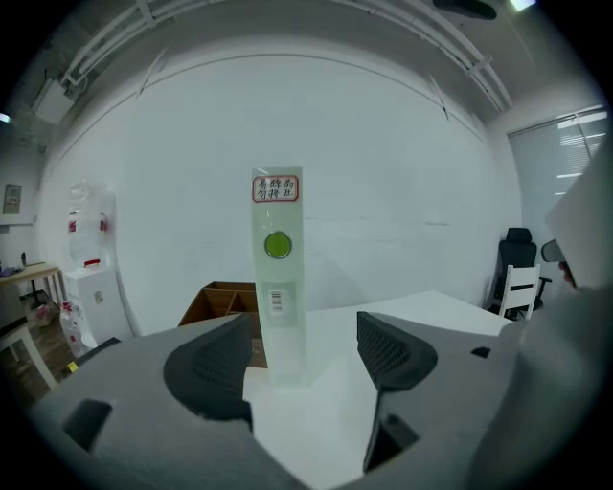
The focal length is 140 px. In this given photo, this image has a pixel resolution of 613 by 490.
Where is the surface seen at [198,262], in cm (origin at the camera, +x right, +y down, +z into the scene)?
(-48.2, 8.3, 55.3)

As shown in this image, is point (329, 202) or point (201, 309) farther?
point (329, 202)

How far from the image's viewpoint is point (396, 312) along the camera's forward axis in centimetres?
38.8

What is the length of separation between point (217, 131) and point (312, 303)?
92.3cm

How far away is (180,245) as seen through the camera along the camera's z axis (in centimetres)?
53.3

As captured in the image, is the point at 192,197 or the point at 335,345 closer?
the point at 335,345

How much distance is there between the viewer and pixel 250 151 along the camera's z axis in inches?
21.22

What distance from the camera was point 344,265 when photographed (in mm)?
646

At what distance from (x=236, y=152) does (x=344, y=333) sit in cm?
77.2

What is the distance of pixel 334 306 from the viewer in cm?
65.8

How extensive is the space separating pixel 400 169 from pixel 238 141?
0.817 metres

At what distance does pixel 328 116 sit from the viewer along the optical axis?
567 millimetres

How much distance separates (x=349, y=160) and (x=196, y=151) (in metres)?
0.710

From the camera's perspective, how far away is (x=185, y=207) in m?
0.520

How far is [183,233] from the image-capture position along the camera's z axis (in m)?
0.530

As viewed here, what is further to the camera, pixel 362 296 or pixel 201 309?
pixel 362 296

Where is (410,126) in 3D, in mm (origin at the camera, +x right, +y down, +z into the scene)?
(648, -738, 639)

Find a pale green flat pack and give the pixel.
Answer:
(278, 278)

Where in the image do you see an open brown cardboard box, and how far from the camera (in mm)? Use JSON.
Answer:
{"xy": [217, 300], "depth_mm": 314}
